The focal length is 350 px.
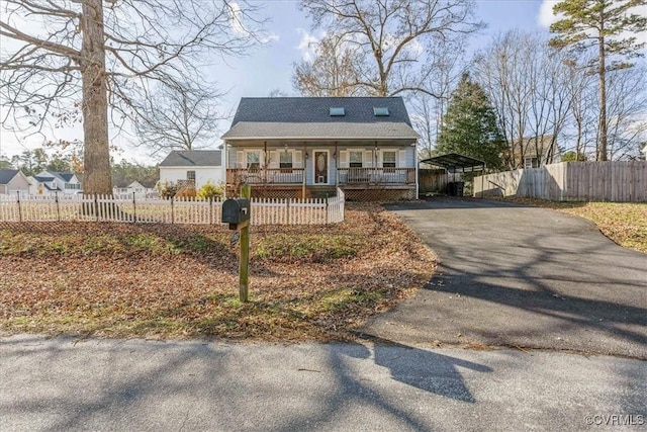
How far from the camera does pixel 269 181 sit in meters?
17.6

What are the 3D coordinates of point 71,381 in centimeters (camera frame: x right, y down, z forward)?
(-187, 123, 262)

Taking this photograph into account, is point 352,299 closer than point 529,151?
Yes

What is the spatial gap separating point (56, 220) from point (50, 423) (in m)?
10.4

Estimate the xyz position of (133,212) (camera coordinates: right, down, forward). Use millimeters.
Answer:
(-5680, -91, 10578)

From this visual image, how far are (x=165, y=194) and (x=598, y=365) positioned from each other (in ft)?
71.3

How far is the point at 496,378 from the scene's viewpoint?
2.66 metres

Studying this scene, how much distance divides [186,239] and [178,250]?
1.74 feet

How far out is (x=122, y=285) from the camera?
18.9 feet

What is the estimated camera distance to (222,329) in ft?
11.5

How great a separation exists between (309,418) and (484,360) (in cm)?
162

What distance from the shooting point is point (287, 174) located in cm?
1820

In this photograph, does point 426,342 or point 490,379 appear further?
point 426,342

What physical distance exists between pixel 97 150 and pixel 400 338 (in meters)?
12.2

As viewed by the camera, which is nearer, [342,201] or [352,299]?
[352,299]

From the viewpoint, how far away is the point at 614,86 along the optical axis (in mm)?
24531

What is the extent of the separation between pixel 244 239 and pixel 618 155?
3431 centimetres

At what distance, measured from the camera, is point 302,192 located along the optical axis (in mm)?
16984

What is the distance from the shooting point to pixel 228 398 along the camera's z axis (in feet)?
7.95

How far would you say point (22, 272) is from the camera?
7062 mm

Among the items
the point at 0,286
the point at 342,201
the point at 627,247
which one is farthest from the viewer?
the point at 342,201

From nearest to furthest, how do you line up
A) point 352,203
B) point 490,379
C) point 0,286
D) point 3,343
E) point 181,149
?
1. point 490,379
2. point 3,343
3. point 0,286
4. point 352,203
5. point 181,149

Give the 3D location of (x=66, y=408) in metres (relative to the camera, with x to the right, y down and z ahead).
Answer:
(-1.68, 1.25, 2.30)
